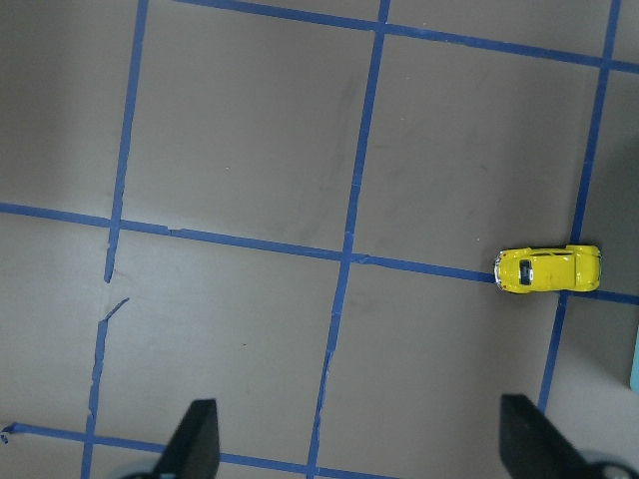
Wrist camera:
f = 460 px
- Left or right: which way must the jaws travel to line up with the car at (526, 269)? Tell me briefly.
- The car at (526, 269) lies to the gripper's right.
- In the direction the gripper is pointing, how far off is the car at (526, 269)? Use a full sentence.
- Along the gripper's pointing direction, the car at (526, 269) lies ahead of the fingertips by 30.9 cm.
